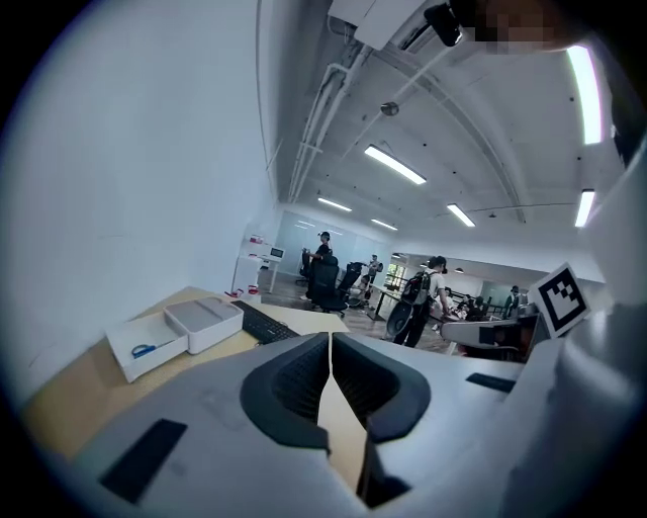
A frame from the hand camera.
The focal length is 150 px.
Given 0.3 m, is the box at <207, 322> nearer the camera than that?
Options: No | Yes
No
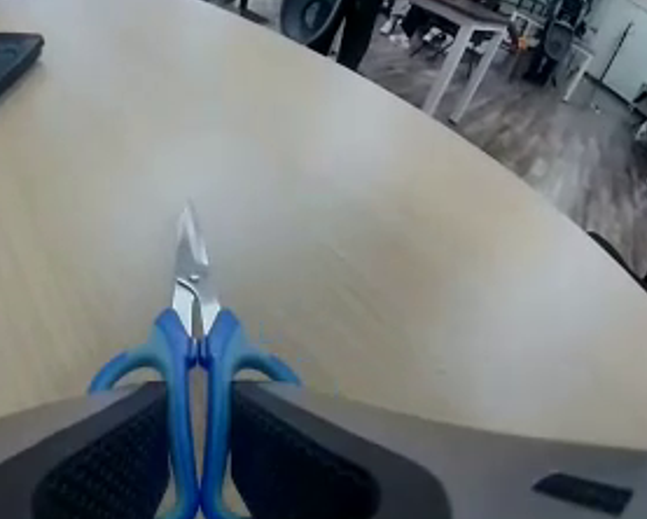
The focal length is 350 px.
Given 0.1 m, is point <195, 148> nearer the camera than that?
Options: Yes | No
No
